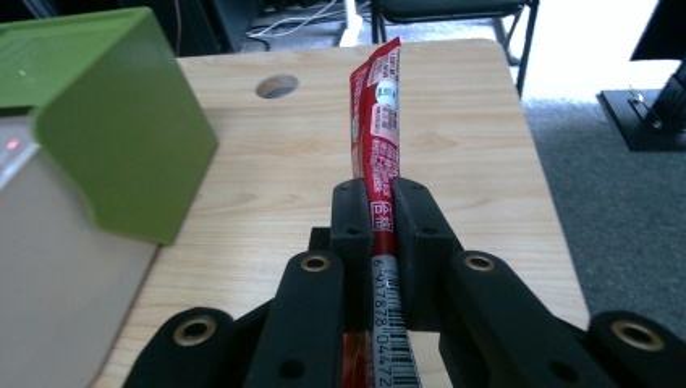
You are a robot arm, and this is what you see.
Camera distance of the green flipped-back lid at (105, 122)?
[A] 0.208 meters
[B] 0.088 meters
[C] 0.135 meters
A

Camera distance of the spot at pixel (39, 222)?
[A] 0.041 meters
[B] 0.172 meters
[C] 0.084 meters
B

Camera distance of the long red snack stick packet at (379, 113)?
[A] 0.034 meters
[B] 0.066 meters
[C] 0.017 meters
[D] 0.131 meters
D

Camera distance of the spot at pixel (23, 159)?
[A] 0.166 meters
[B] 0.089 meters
A

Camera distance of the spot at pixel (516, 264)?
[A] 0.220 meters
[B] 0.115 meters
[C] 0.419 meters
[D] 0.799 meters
A

